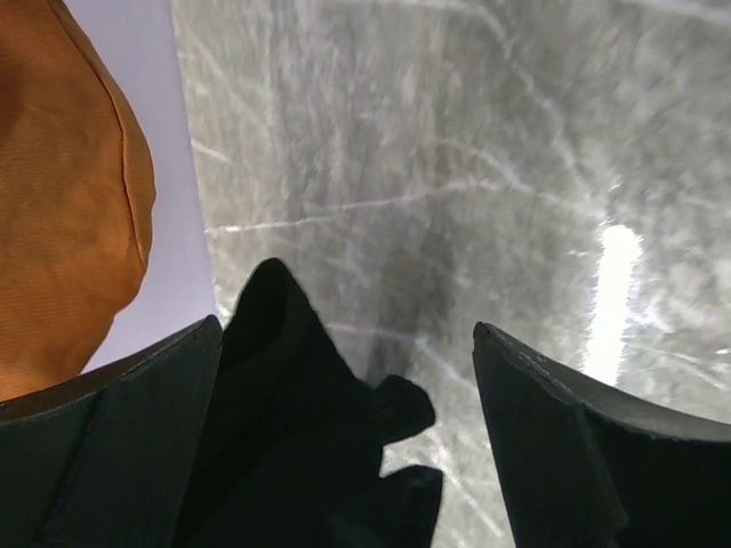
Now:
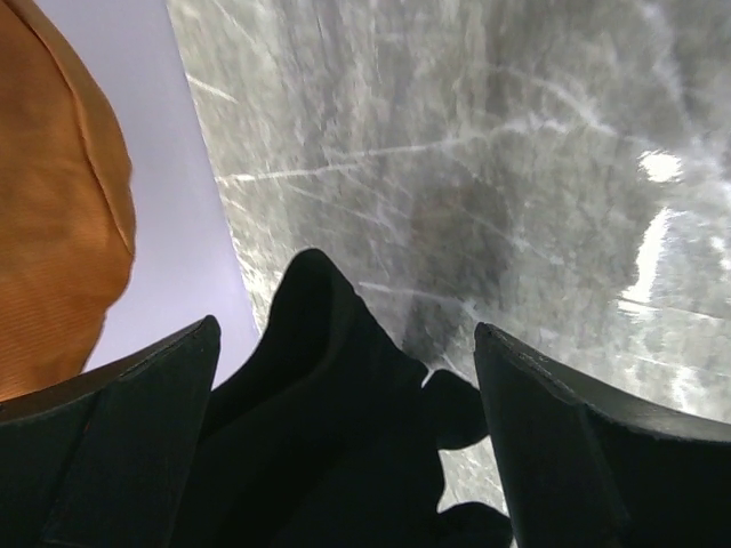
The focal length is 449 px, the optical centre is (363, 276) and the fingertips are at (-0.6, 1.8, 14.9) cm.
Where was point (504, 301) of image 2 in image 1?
[452, 336]
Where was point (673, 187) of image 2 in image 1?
[576, 233]
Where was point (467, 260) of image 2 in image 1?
[421, 299]
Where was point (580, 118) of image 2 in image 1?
[505, 179]
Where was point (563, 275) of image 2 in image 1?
[499, 310]
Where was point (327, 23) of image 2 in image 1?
[313, 103]
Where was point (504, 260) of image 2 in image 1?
[451, 298]
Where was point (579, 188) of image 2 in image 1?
[508, 235]
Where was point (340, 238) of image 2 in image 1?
[314, 282]
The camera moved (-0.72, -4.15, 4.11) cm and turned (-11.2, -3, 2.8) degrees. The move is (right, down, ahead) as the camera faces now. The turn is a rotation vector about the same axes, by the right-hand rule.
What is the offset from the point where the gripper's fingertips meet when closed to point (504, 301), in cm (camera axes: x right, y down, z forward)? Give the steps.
Match in image 1: (452, 336)
Lens distortion: small
Without the rotation = (452, 336) rotated by (11.2, 3, -2.8) degrees = (477, 243)
Shift in y = 243 − 301 = -58 px
Pixels from centre = 243 − 276 = -33 px
Depth = (focal length × move down − pixels from centre × move ahead) / shift = (449 × (-4.15) − (-33) × 4.11) / (-58) = (-1863.35 − (-135.63)) / (-58) = -1727.72 / (-58) = 29.8 cm
Right of the camera = (x − centre x) × depth / focal length = (504 − 363) × 29.8 / 449 = 9.4 cm
Down from the camera = (y − centre y) × depth / focal length = (301 − 276) × 29.8 / 449 = 1.7 cm
Offset = (right, down, depth) − fingertips = (9.4, 1.7, 29.8) − (-0.6, 1.8, 14.9) = (10.0, -0.1, 14.9) cm
Between the fingers? no
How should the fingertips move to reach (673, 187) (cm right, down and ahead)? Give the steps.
Match in image 1: (576, 233)
Lens distortion: small
Without the rotation = (576, 233) rotated by (11.2, 3, -2.8) degrees = (611, 127)
Shift in x = 611 − 673 = -62 px
Pixels from centre = 611 − 363 = 248 px
Depth = (focal length × move right − pixels from centre × move ahead) / shift = (449 × (-0.72) − 248 × 4.11) / (-62) = (-323.28 − 1019.28) / (-62) = -1342.56 / (-62) = 21.7 cm
Right of the camera ≈ 15.2 cm
Down from the camera ≈ -4.4 cm
Offset = (right, down, depth) − fingertips = (15.2, -4.4, 21.7) − (-0.6, 1.8, 14.9) = (15.8, -6.2, 6.8) cm
Between the fingers? no
